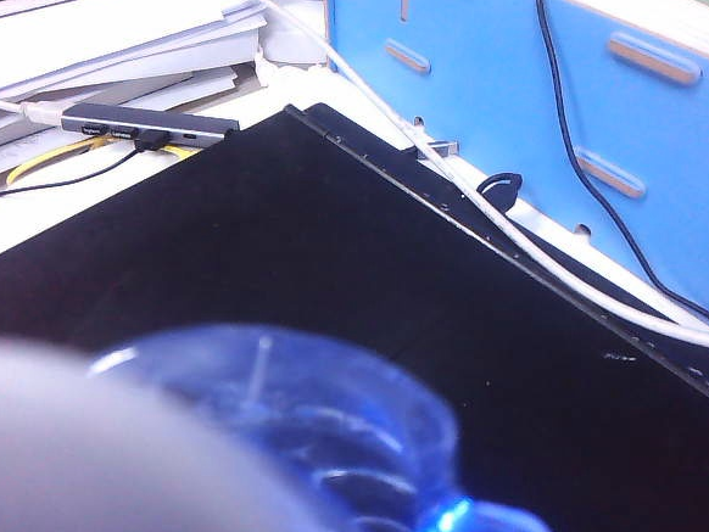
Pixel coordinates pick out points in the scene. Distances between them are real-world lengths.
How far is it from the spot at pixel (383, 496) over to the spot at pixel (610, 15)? 0.221 meters
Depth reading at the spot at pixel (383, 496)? 0.196 meters
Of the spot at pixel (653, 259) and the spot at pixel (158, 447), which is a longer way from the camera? the spot at pixel (653, 259)
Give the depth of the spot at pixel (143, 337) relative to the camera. 0.244 meters
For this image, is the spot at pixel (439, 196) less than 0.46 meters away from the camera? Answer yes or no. yes
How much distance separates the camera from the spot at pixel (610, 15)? 0.240 meters
